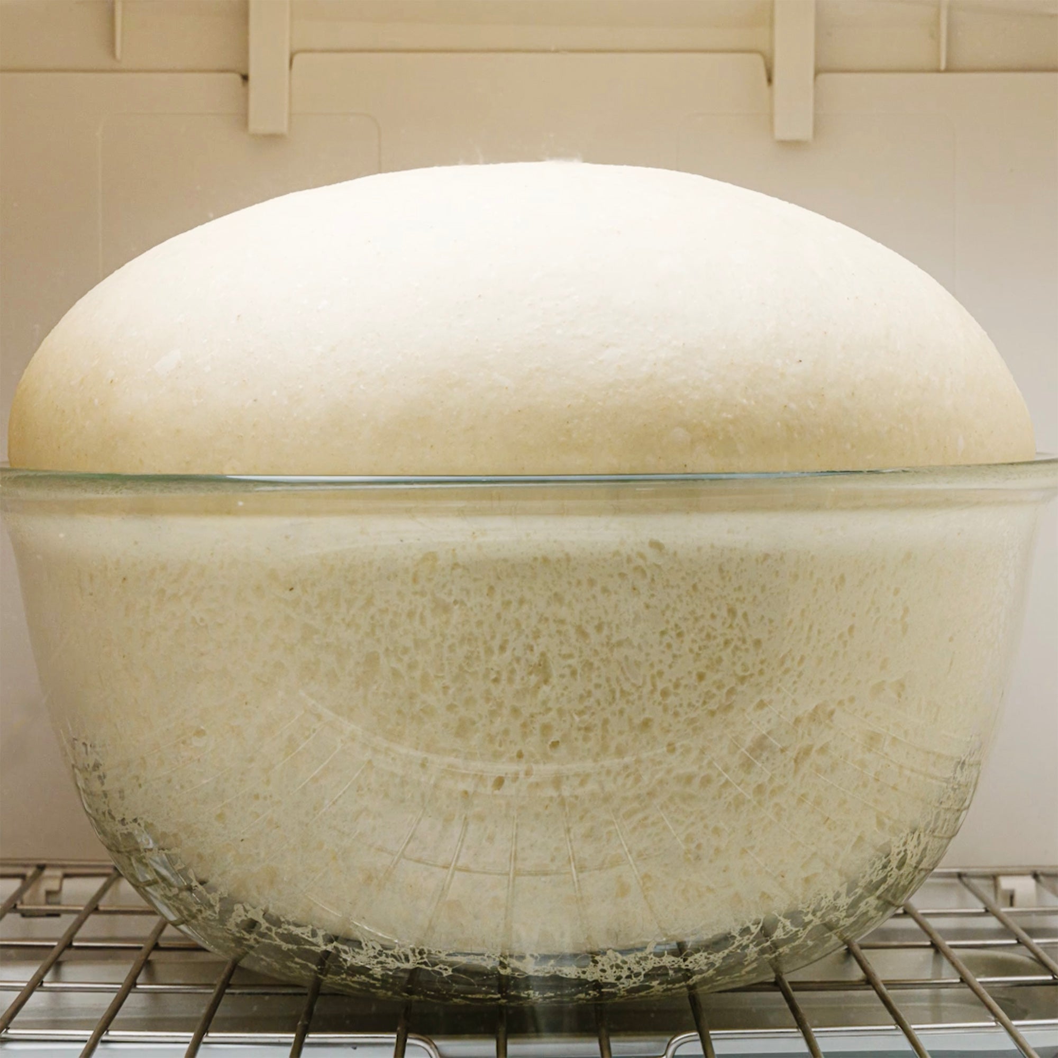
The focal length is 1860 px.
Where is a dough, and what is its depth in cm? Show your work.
Position in the image: (520, 339)
Endpoints: (46, 339), (987, 339)
Size in the image = 987 - 46 = 941 px
True size ≈ 22.5 cm
Depth = focal length · true size / size in the image = 1860 · 22.5 / 941 = 44.5 cm
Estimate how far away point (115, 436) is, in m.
0.449
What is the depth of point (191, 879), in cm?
46.8
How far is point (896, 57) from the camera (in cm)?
63.2
